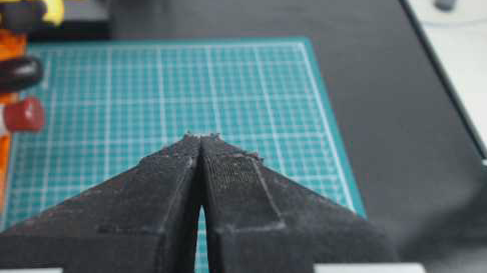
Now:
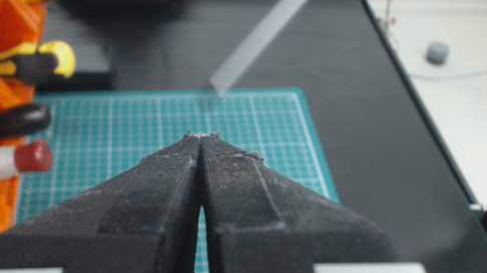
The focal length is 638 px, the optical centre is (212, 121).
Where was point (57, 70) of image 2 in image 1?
[46, 19]
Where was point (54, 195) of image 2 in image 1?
[50, 150]
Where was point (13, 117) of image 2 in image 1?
[1, 72]
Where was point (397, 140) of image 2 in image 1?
[408, 92]
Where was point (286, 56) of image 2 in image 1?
[292, 3]
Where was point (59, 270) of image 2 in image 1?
on the gripper
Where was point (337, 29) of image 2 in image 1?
out of view
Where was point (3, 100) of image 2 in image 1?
out of view
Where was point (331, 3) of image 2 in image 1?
out of view
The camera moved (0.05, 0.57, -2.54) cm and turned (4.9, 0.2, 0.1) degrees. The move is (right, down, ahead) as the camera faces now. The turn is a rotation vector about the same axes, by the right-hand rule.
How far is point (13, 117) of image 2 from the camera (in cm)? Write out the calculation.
In image 1: (1, 72)
Lens distortion: small
Corrected for the turn = (1, 72) rotated by (-4.9, -0.2, -0.1) degrees = (-1, 127)
Parallax in x = -1 − 13 = -14 px
Pixels from centre = -1 − 212 = -213 px
Depth = (focal length × move right − pixels from centre × move ahead) ÷ parallax = (638 × 0.05 − (-213) × (-2.54)) ÷ (-14) = (31.9 − 541.02) ÷ (-14) = -509.12 ÷ (-14) = 36.4 cm
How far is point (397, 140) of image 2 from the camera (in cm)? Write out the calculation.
In image 1: (408, 92)
Lens distortion: small
Corrected for the turn = (408, 92) rotated by (-4.9, -0.2, -0.1) degrees = (406, 146)
Parallax in x = 406 − 397 = 9 px, too small to triangulate
Depth by eye ≈ 63.1 cm
